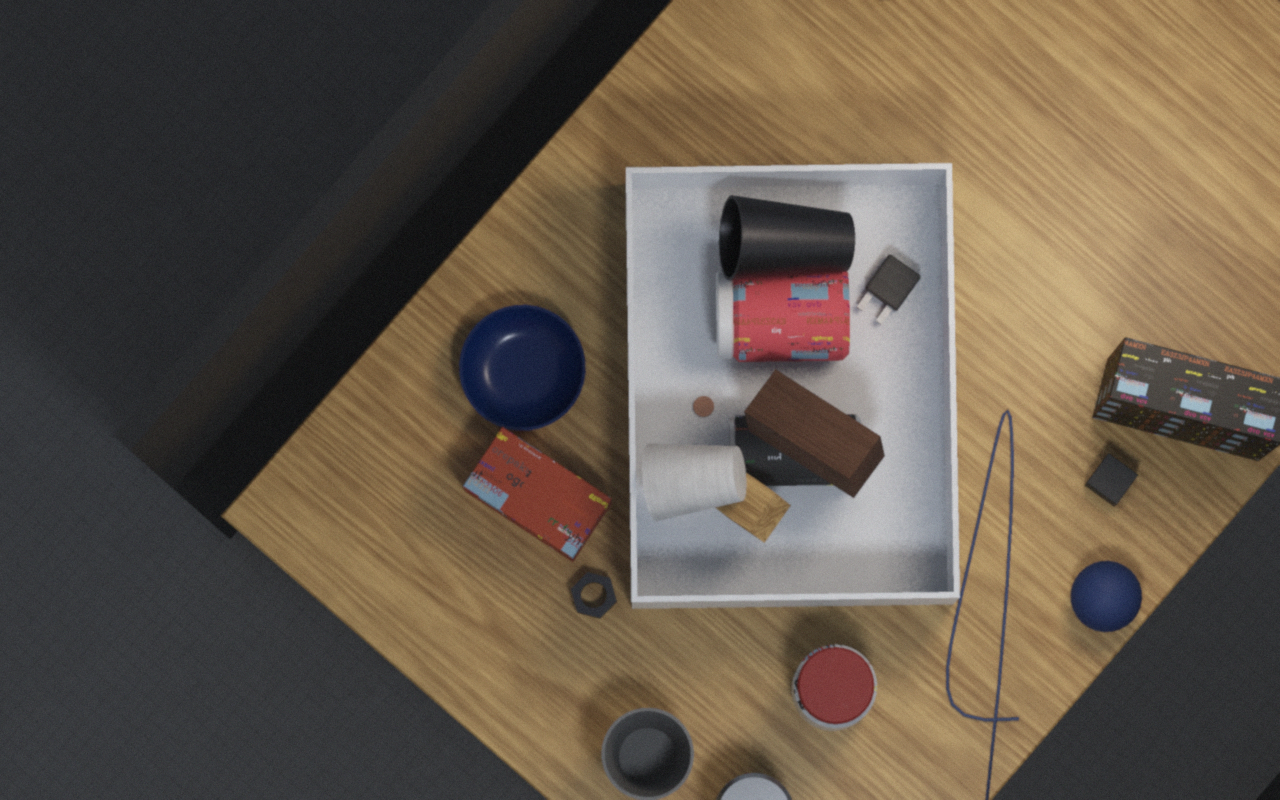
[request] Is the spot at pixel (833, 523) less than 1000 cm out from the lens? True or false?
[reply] true
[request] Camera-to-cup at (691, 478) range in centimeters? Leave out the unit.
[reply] 546
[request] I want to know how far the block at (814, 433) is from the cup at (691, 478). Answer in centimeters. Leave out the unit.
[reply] 12
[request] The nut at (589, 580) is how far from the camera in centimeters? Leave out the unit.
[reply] 557
